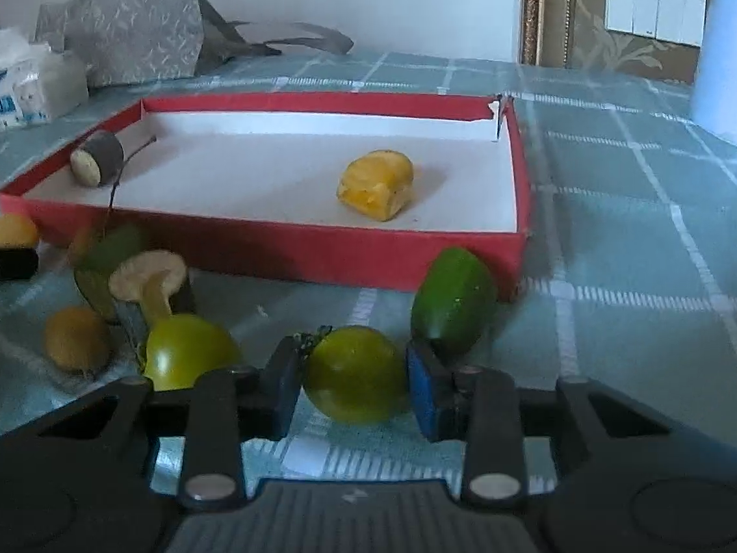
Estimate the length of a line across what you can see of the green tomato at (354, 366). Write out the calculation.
True span ~ 2.9 cm
Edge pixels: (354, 325), (354, 424)
Span in pixels = 424 - 325 = 99 px
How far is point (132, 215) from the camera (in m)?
0.222
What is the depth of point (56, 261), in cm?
25.1
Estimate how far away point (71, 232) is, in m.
0.246
